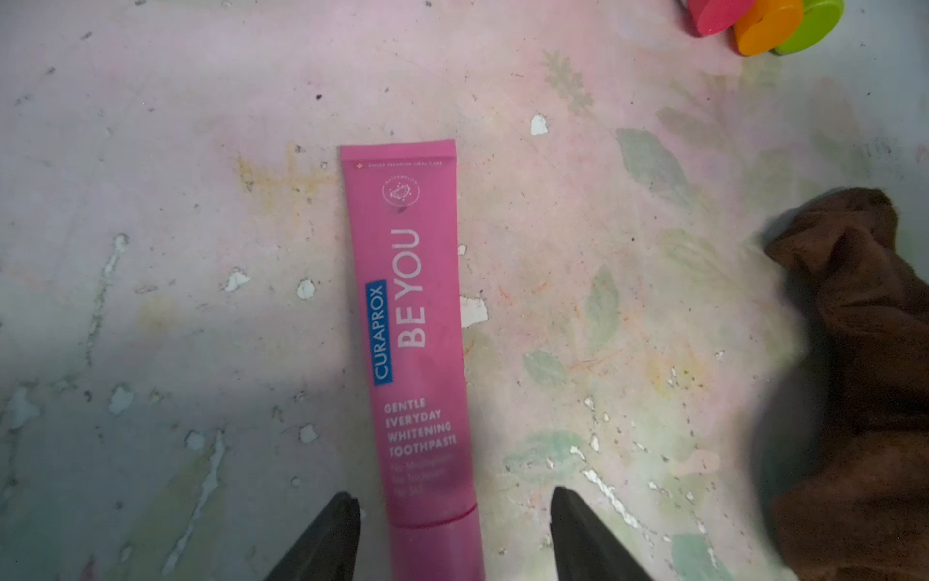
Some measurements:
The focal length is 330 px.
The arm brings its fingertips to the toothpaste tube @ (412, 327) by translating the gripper fourteen millimetres left, thirty-five millimetres up and thirty millimetres forward.
